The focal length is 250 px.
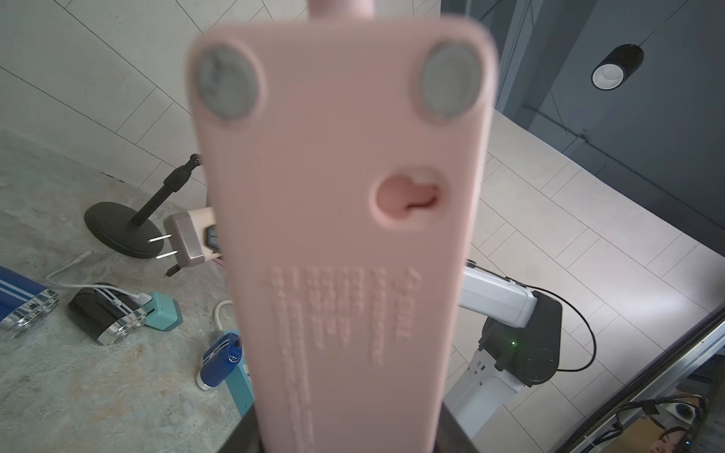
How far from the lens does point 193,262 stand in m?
0.221

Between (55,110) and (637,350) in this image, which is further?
(637,350)

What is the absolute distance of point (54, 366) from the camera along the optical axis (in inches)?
9.65

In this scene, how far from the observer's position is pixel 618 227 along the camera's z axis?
71.9cm

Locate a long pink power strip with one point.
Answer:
[345, 219]

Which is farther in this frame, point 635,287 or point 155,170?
point 635,287

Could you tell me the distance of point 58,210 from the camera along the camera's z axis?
0.367m

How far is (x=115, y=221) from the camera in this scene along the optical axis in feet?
1.374

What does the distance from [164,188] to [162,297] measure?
18.3 centimetres

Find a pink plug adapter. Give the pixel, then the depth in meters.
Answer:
(188, 239), 0.218 meters

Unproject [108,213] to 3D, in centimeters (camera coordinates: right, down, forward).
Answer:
(-40.1, -3.9, 41.8)

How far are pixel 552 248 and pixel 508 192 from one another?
0.668ft

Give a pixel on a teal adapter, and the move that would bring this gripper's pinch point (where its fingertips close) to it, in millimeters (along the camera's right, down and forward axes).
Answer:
(164,314), offset (-259, 49, 256)

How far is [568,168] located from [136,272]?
3.684 ft

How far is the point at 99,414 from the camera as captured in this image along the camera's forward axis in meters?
0.247

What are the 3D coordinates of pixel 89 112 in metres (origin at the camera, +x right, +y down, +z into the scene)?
(-0.475, -0.214, 0.459)

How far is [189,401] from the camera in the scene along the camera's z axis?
1.080 ft

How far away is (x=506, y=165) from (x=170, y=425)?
40.00 inches

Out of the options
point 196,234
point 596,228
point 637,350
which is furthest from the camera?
point 596,228

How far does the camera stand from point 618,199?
73.5cm
